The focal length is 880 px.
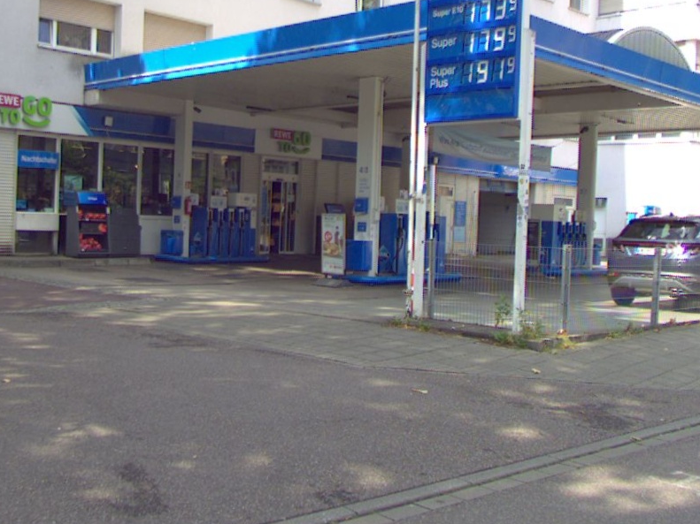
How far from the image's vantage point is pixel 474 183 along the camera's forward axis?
35.6 metres

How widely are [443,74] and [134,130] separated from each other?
13527mm

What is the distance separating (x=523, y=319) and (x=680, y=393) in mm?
3980

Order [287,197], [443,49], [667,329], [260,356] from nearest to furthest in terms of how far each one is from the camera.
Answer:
[260,356] < [443,49] < [667,329] < [287,197]

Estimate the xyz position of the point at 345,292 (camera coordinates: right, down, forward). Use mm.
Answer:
(-130, 559, 16908)

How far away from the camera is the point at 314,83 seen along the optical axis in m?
20.4

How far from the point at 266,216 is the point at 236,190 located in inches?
61.6

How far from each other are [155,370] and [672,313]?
10.3 meters

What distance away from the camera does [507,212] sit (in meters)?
40.6

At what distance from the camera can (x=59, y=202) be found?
21378 mm

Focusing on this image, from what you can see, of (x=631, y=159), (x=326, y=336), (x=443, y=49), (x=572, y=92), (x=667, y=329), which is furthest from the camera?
(x=631, y=159)

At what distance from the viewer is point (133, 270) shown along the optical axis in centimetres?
1978

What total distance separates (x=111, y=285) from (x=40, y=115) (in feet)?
23.2

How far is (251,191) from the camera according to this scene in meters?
26.4

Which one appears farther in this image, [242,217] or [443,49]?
[242,217]

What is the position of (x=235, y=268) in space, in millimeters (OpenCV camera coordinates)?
(-2893, 149, 21905)

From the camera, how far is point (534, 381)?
336 inches

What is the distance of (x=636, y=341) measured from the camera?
431 inches

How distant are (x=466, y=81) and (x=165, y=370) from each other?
212 inches

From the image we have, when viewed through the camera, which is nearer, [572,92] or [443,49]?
[443,49]

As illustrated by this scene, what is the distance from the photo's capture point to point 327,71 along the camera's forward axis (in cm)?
1882

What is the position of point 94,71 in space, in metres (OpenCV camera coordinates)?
(-6.35, -4.59, 21.06)

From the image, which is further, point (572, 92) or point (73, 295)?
point (572, 92)
